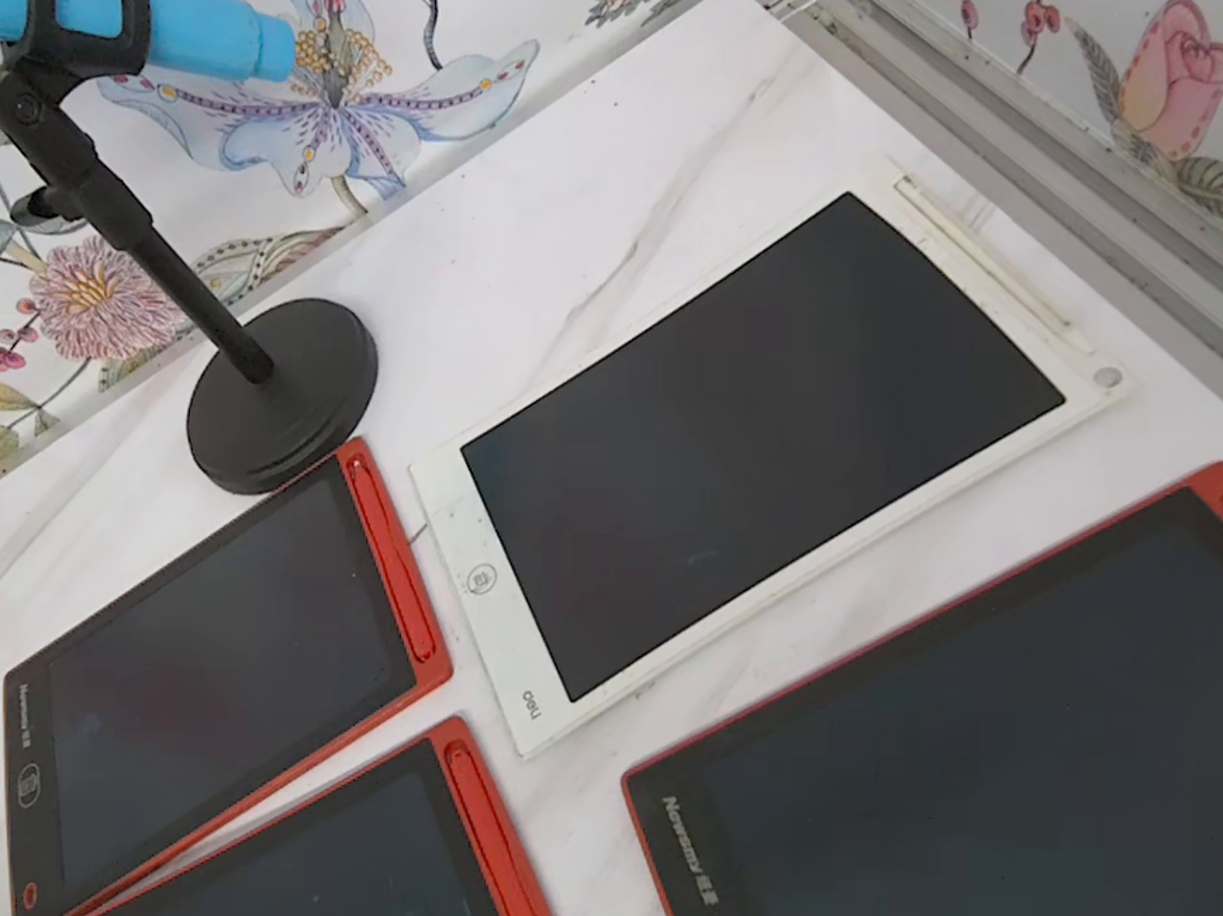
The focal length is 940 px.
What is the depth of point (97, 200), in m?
0.397
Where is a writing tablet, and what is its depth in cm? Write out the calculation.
Location: (269, 649)
Endpoints: (8, 817), (409, 553)
Span in the image = sqrt((409 - 8)^2 + (817 - 553)^2) = 480 px
True span: about 22.4 cm
Depth = focal length * true span / span in the image = 940 * 22.4 / 480 = 43.9 cm
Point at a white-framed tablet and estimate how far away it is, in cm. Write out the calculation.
Location: (860, 367)
Endpoints: (459, 605), (1011, 270)
Span in the image = sqrt((1011 - 459)^2 + (605 - 270)^2) = 646 px
True span: about 25.4 cm
Depth = focal length * true span / span in the image = 940 * 25.4 / 646 = 37.0 cm
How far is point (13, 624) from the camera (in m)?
0.514
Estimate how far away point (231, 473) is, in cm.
48.6
